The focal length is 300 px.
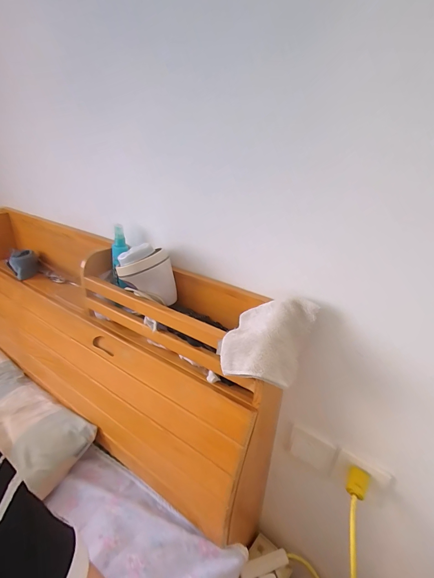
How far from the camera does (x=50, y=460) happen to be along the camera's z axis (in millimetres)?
684

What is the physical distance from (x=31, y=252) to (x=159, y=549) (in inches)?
32.69

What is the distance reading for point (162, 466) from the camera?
2.087ft

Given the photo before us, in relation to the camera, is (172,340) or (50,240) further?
(50,240)

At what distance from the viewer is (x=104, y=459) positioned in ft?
2.445

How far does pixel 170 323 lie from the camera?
56.3 centimetres

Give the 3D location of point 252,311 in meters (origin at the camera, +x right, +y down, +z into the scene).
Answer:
(0.062, 0.040, 0.524)

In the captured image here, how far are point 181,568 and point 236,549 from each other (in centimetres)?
10.5

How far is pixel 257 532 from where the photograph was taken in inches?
30.69

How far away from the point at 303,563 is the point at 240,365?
0.632 m

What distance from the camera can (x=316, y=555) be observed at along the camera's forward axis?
0.717 meters

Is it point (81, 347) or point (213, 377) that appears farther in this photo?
point (81, 347)

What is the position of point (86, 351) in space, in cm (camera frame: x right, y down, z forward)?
(-30.6, 14.7, 70.9)

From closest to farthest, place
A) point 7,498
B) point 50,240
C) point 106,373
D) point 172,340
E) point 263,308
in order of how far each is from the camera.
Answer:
point 7,498
point 263,308
point 172,340
point 106,373
point 50,240

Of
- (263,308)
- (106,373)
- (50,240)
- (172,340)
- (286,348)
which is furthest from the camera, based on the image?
(50,240)

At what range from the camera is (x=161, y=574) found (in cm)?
55.5

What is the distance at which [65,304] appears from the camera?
0.771 metres

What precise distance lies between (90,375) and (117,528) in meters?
0.312

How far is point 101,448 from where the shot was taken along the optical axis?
759 millimetres

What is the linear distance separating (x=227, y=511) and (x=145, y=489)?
0.250 m

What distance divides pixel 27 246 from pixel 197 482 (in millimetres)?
860

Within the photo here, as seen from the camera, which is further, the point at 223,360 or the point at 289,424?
the point at 289,424

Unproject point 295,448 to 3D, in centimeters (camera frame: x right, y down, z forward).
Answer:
(15.4, 31.4, 59.6)
